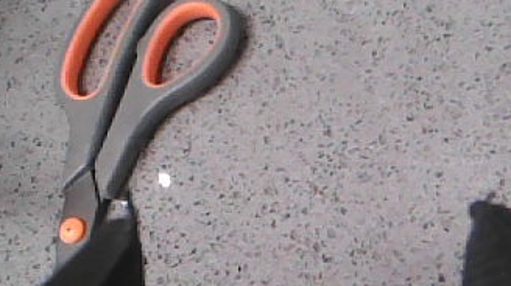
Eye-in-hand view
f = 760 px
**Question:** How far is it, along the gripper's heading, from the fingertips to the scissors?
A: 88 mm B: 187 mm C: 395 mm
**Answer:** B

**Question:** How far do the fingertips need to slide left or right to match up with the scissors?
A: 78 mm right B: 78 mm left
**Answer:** B

